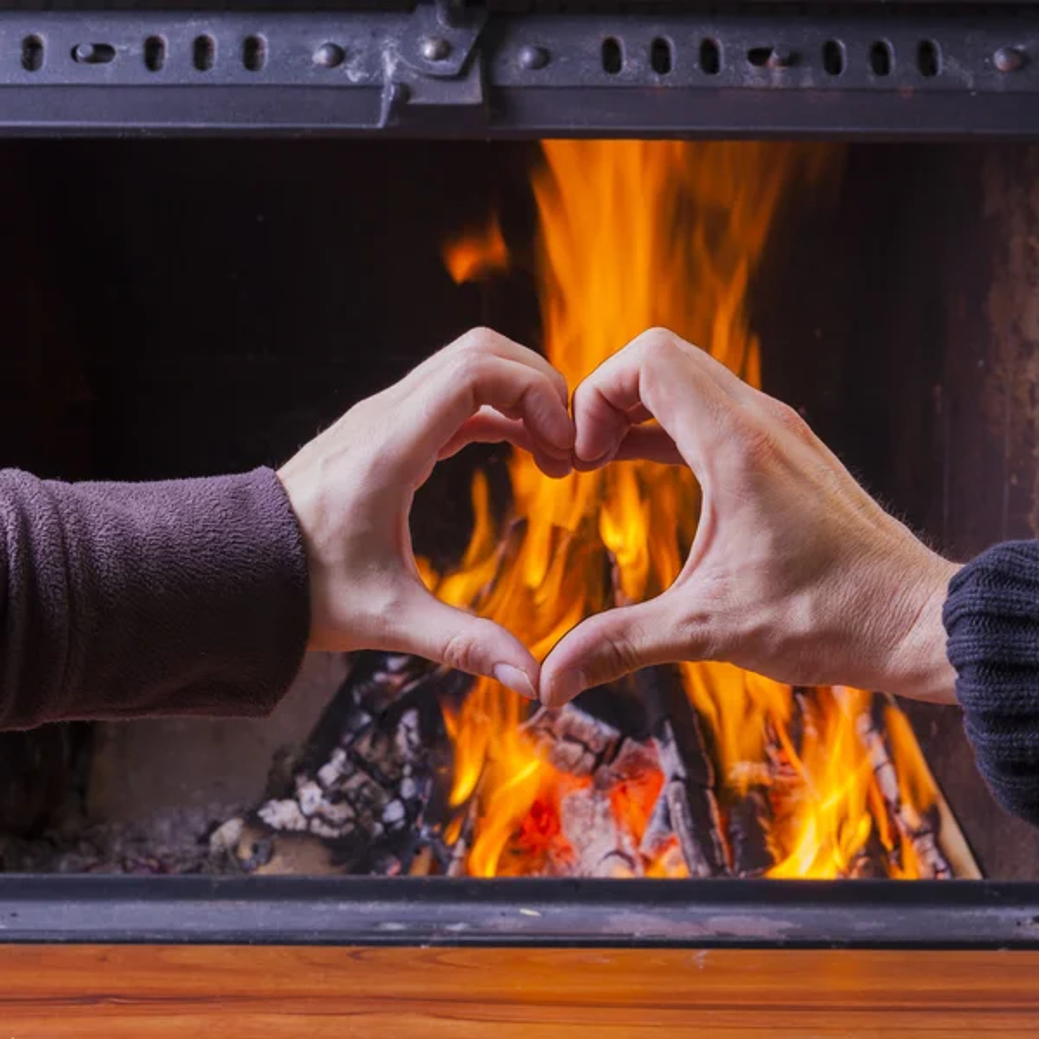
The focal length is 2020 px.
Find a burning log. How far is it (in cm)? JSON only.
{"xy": [359, 776], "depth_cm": 114.4}
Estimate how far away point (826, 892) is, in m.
0.910
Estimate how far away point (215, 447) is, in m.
1.214
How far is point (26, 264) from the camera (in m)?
1.151
